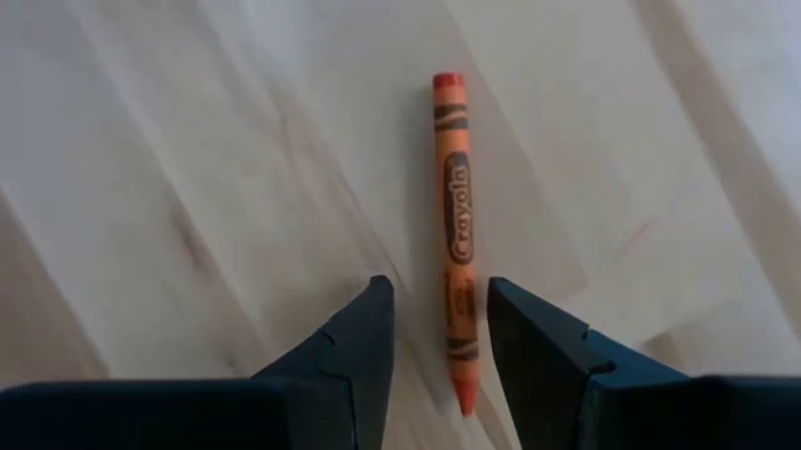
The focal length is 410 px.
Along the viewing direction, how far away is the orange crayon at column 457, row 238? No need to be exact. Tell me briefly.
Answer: 0.11m from the camera.
